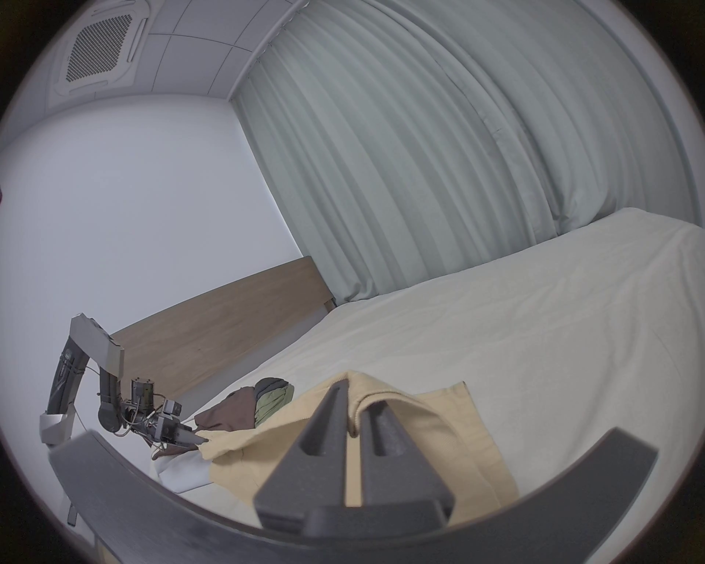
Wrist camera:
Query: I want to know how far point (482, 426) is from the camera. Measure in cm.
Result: about 19.1 centimetres
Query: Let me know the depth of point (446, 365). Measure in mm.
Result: about 360 millimetres
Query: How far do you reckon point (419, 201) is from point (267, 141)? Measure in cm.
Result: about 133.8 centimetres
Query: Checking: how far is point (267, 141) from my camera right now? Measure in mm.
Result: about 1290 millimetres
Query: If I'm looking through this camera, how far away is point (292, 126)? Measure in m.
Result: about 1.145 metres
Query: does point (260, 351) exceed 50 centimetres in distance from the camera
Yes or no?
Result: yes
